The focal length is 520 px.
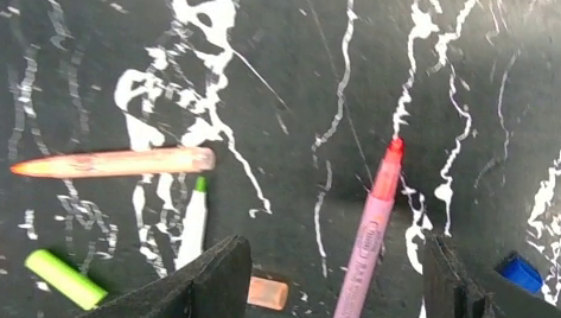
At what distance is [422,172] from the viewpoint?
0.210 meters

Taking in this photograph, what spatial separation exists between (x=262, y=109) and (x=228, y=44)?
0.102 feet

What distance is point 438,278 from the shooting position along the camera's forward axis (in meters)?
0.112

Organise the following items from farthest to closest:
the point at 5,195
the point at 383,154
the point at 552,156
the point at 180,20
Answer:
1. the point at 5,195
2. the point at 180,20
3. the point at 383,154
4. the point at 552,156

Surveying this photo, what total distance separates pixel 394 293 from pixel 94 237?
15.4 centimetres

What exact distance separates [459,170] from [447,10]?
64mm

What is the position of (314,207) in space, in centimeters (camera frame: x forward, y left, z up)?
(23.0, -1.6, -2.2)

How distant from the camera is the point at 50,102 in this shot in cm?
26.8

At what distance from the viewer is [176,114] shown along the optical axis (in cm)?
24.5

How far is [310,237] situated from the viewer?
0.766 feet

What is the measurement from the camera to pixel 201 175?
9.73 inches

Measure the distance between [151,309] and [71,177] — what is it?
193 millimetres

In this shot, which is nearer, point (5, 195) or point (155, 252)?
point (155, 252)

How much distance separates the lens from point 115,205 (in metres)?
0.267

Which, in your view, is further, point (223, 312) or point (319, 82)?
point (319, 82)

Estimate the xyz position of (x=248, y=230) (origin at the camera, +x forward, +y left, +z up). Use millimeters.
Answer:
(244, 14, -34)

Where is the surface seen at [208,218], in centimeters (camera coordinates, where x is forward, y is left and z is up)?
(25.0, 3.3, -2.8)

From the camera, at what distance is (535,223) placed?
0.197m

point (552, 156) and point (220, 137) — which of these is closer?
point (552, 156)

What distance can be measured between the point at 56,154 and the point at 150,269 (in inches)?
2.85

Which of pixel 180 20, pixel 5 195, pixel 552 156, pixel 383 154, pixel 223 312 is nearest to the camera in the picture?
pixel 223 312

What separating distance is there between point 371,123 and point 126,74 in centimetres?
11.6

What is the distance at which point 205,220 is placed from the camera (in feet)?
0.821
